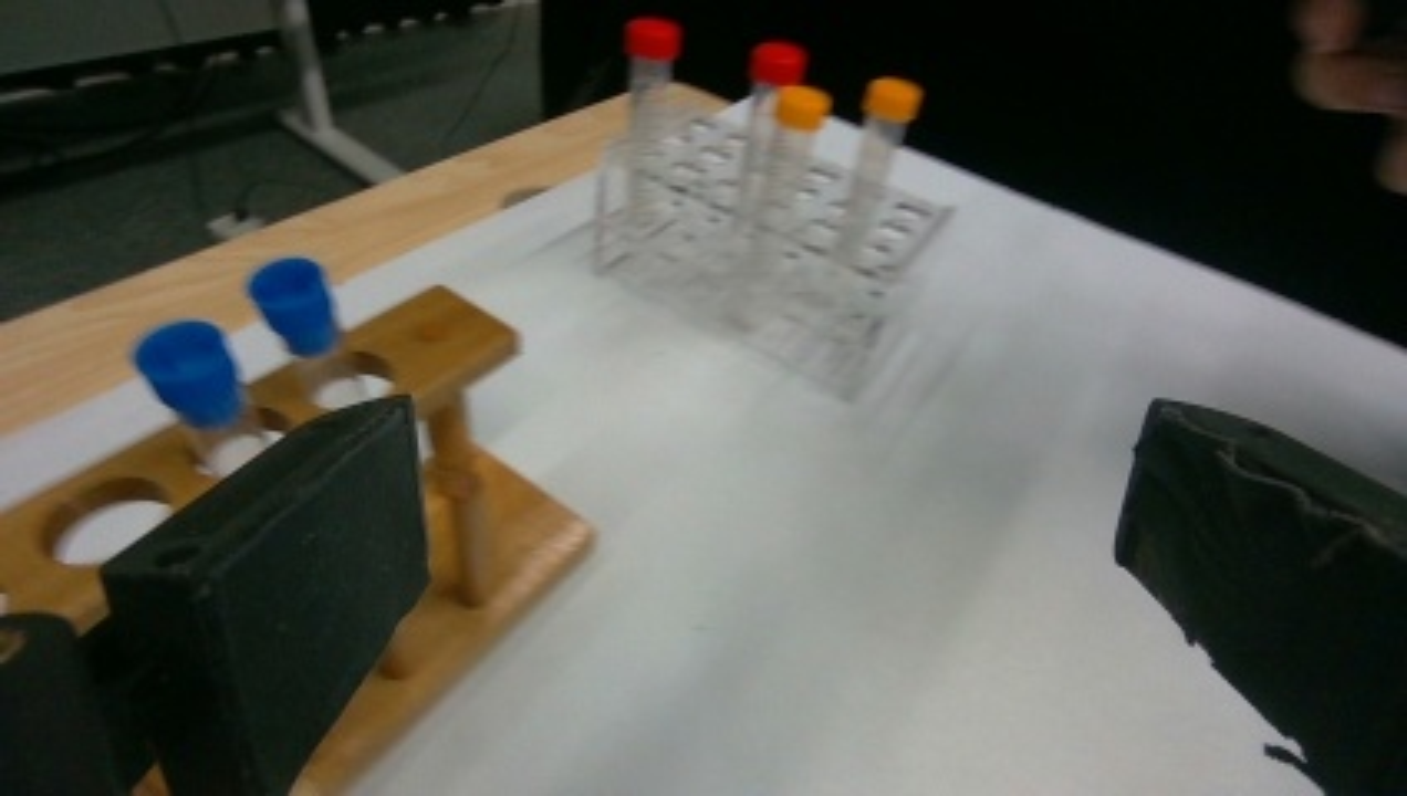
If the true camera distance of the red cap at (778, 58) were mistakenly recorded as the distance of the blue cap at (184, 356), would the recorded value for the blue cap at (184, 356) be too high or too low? too high
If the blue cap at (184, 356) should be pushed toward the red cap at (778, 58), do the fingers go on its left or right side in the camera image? left
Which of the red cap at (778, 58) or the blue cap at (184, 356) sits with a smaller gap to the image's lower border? the blue cap
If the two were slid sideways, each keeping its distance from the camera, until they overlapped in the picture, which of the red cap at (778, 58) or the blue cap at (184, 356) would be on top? the blue cap
